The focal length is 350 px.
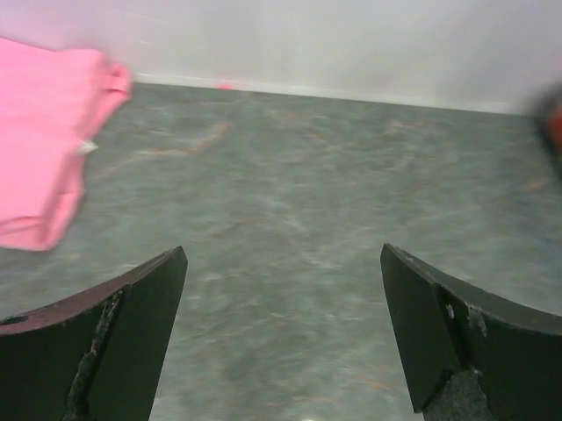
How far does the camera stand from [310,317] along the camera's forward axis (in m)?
0.372

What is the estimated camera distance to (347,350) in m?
0.365

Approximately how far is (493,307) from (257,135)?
419 millimetres

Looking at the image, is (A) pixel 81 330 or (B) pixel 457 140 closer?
(A) pixel 81 330

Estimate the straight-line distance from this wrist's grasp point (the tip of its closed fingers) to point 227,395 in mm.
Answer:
236

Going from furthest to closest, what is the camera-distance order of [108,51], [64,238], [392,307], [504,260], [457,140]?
[457,140] > [504,260] > [108,51] > [64,238] > [392,307]

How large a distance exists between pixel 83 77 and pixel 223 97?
173 mm

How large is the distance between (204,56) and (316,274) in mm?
322

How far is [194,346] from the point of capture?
0.333 meters

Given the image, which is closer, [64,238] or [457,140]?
[64,238]

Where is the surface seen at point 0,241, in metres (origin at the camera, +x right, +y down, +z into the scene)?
(-0.273, 0.029, 0.325)

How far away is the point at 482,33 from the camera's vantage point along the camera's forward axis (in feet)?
1.606

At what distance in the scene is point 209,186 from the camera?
1.367 ft

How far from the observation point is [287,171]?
454mm

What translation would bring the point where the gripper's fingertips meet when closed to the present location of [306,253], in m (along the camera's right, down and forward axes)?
(0.025, 0.031, 0.257)

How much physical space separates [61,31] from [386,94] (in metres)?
0.463

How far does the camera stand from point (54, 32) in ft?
1.329

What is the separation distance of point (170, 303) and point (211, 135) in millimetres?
352

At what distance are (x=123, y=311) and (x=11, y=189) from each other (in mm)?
327

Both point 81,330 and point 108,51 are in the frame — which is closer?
point 81,330

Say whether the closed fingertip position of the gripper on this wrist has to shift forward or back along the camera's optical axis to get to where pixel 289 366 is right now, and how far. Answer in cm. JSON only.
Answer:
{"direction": "forward", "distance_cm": 19.5}

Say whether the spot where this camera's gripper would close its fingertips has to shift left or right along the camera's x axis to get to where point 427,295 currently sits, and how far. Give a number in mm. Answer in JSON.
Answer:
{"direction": "right", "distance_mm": 43}

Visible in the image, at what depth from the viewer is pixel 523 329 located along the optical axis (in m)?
0.061

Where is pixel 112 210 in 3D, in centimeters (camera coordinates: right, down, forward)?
(-18.9, -0.2, 37.5)

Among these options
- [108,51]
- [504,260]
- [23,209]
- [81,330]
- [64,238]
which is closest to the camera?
[81,330]

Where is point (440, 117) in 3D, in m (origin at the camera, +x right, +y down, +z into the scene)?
(0.263, -0.160, 0.583)

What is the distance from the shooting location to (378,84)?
549 millimetres
